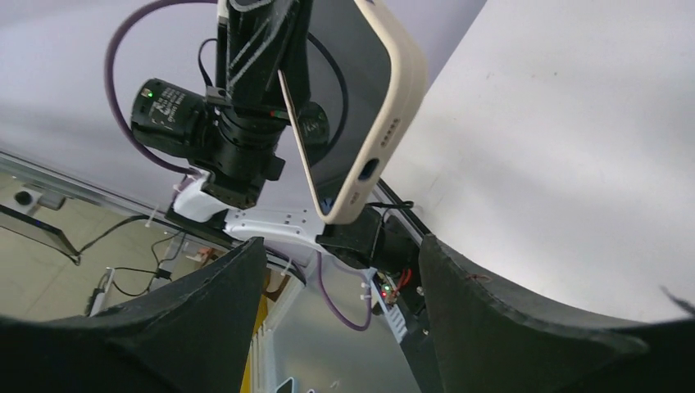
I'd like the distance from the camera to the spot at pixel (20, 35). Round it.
~59 cm
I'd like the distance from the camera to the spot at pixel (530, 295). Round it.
~9 cm
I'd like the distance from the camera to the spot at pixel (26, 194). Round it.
~64 cm
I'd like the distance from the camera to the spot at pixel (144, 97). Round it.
~29 cm
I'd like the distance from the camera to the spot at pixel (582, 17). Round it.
~47 cm
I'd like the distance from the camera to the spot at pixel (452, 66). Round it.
~70 cm
